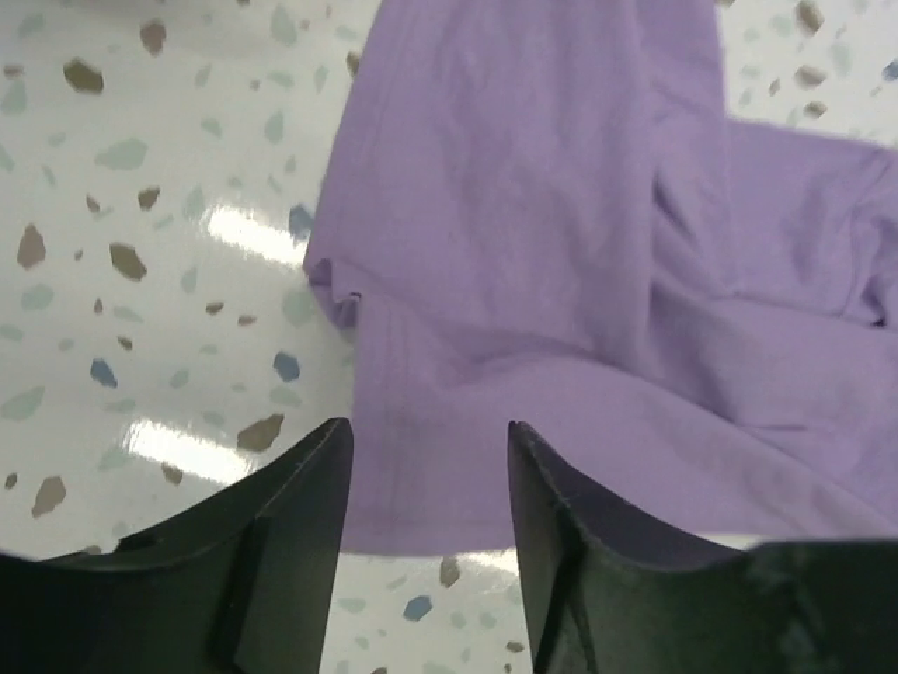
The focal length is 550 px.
Relative to the end effector, the purple t-shirt seen at <615, 267> falls on the right.
The fingertips would draw level with the purple t-shirt seen at <615, 267> after a forward move of 161 millimeters.
